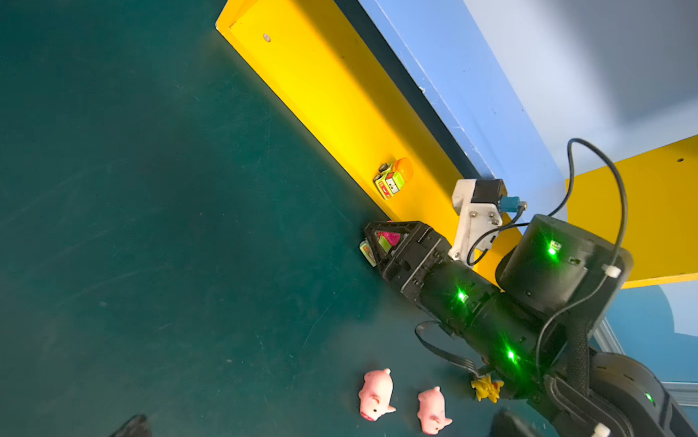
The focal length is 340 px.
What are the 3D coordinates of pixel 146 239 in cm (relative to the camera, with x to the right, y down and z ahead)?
(-15.4, 1.5, 24.2)

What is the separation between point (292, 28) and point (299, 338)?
324 millimetres

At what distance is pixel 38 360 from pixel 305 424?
20.6 centimetres

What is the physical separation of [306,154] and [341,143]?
52 mm

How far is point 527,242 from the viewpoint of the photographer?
25.1 centimetres

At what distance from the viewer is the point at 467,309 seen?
27.9 centimetres

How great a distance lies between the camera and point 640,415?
22.1 cm

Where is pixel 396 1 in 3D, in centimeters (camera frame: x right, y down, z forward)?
(3.9, -17.6, 30.4)

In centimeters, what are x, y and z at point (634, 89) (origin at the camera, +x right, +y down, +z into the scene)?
(40.5, -17.3, 52.5)

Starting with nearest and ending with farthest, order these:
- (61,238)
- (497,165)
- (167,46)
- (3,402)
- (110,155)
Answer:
(3,402) → (61,238) → (110,155) → (167,46) → (497,165)

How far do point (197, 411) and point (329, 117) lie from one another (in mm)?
309

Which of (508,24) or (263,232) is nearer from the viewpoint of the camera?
(263,232)

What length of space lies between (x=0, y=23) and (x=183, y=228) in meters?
0.175

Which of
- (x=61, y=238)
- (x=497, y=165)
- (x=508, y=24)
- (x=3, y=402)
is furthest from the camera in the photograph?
(x=508, y=24)

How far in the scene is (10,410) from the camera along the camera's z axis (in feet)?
0.562

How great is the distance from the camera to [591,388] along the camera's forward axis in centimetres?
23.7

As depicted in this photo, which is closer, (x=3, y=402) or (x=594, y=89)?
(x=3, y=402)

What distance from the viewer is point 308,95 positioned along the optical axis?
0.388 meters

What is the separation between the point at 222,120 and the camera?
1.027 feet

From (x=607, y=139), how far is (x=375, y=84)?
1.285ft

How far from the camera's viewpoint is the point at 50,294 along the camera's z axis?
0.196 metres

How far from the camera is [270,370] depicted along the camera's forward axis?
0.935 ft

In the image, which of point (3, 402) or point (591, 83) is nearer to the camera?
point (3, 402)
